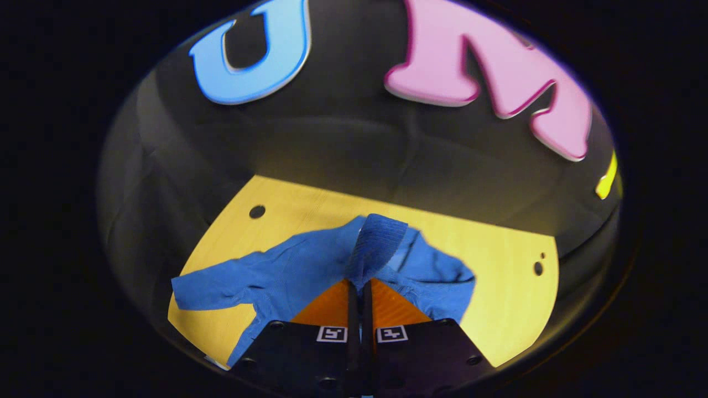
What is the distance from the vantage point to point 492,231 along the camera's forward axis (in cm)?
37.9

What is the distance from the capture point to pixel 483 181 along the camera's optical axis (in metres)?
0.276

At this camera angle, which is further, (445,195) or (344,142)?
(445,195)

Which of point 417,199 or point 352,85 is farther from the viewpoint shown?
point 417,199

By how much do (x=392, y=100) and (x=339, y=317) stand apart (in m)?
0.272

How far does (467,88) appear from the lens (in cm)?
14.0

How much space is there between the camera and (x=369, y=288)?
0.120m

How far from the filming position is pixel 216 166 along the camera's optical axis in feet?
1.737

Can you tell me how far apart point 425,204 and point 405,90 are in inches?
12.03

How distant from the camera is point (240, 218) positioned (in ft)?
1.474

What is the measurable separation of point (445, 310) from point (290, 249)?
0.362 metres

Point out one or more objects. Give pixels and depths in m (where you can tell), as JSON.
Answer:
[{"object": "blue sleeve", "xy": [376, 246]}, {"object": "yellow wooden table", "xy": [497, 298]}, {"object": "blue jacket", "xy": [310, 265], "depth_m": 0.345}]

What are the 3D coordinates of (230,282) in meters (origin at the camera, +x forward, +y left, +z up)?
(0.306, 0.296, -0.213)

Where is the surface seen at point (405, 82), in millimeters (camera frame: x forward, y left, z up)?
(167, -63, 173)

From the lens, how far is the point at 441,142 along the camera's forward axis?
240 millimetres

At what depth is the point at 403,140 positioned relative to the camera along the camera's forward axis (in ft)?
0.868

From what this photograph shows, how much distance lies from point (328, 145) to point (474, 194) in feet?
1.072

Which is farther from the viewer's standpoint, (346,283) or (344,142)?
(344,142)
